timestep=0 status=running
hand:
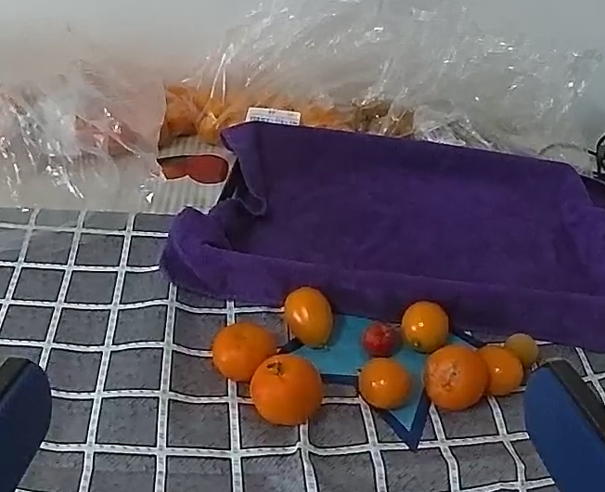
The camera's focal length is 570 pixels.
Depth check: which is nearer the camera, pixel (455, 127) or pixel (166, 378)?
Pixel (166, 378)

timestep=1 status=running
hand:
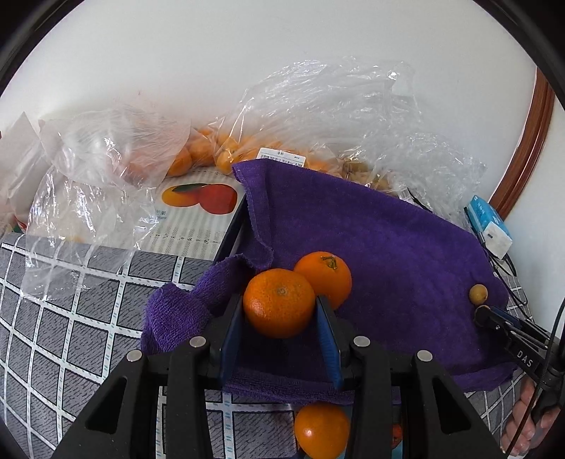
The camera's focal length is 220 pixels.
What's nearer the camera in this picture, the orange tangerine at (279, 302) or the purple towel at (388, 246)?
The orange tangerine

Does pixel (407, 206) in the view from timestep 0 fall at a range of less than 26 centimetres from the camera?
No

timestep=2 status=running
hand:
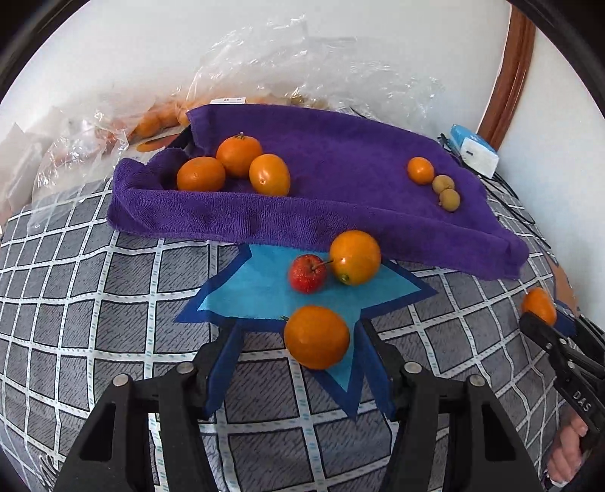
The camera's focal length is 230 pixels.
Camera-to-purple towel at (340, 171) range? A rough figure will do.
Around 22 centimetres

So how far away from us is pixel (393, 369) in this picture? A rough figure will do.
Around 7 centimetres

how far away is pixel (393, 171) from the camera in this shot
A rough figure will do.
Around 24 centimetres

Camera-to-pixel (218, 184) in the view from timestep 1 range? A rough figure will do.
Around 24 centimetres

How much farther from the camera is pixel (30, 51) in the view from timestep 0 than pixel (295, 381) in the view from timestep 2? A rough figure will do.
50 centimetres

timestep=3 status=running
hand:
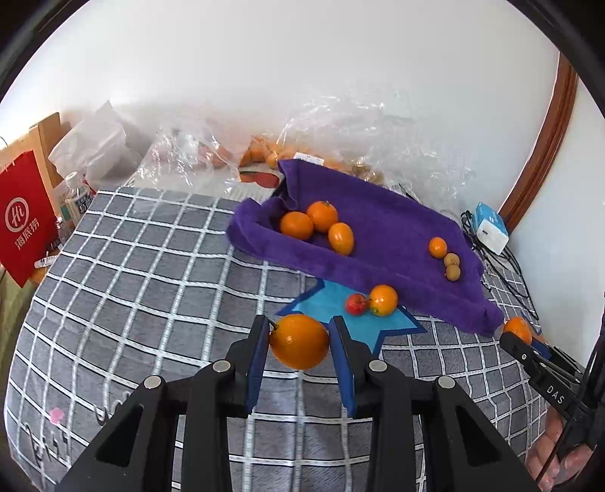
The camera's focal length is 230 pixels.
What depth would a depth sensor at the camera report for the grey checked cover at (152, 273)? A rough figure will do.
Around 22 centimetres

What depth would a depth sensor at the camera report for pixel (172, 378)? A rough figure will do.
Around 16 centimetres

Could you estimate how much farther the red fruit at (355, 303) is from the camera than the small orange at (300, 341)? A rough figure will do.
Around 13 centimetres

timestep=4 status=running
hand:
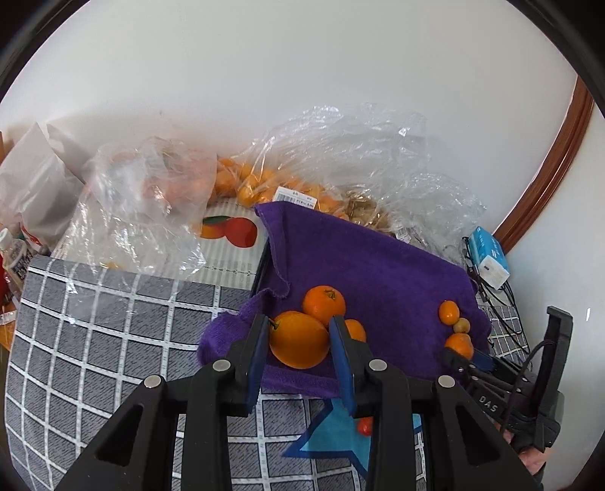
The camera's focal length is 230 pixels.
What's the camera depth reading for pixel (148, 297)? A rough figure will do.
Around 19 centimetres

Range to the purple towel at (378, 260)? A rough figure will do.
Around 31 centimetres

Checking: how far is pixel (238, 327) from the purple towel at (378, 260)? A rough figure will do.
Around 22 centimetres

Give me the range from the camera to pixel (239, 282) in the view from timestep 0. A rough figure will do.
Around 40 centimetres

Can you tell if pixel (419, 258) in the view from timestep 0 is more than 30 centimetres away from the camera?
Yes

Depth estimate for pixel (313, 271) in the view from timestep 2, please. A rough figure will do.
Around 13 centimetres

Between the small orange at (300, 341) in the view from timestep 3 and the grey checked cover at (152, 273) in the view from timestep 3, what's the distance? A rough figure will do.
Around 20 centimetres

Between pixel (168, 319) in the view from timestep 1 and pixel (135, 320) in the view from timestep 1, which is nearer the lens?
Pixel (168, 319) in the view from timestep 1

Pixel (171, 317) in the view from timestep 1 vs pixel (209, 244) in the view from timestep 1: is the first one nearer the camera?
Yes

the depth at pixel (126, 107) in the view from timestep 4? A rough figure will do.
Around 25 centimetres

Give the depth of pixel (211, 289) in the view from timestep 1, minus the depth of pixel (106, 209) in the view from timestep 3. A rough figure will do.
-13 centimetres

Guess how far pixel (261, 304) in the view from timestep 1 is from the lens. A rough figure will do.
Around 10 centimetres

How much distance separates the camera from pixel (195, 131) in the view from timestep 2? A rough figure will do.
Around 20 centimetres

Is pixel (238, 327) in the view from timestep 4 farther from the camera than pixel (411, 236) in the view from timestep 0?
No

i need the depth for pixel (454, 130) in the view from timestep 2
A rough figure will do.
Around 38 centimetres

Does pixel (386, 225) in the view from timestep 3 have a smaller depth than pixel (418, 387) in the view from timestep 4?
No

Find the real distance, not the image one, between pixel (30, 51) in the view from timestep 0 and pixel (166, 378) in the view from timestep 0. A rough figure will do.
Around 48 centimetres

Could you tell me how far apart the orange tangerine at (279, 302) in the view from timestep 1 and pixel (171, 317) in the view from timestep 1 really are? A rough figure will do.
Around 5 centimetres

